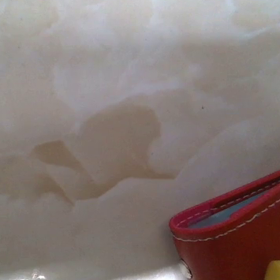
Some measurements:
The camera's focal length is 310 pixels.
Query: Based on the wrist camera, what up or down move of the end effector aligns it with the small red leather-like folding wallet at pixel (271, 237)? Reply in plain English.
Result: 1 cm up.
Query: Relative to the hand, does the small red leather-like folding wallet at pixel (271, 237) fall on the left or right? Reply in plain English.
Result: From what I can see, right.
